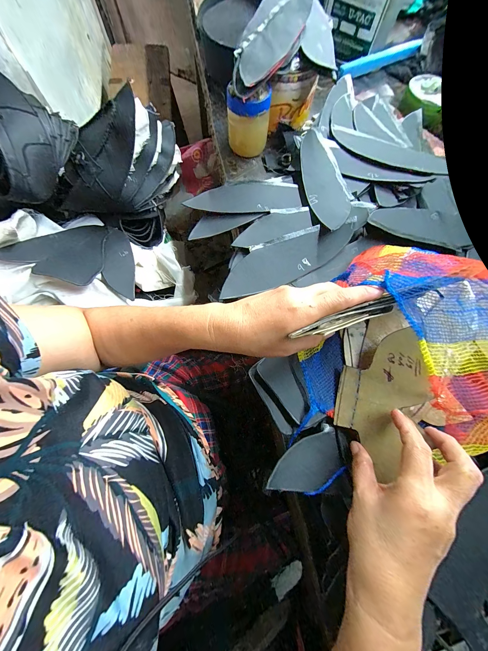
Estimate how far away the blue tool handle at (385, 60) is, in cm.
55.2
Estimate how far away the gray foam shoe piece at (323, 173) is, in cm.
37.1
